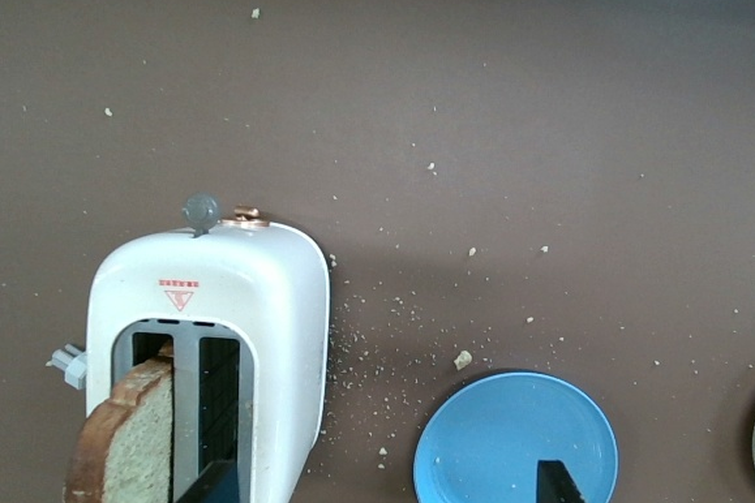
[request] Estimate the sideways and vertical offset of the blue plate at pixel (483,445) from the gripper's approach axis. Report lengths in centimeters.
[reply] right: 7.1 and down: 13.0
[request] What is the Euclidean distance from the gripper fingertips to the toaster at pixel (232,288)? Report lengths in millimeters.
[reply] 188
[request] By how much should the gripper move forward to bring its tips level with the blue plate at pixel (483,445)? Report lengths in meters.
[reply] 0.326
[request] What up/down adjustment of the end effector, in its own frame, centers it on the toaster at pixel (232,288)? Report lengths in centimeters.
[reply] up: 4.4
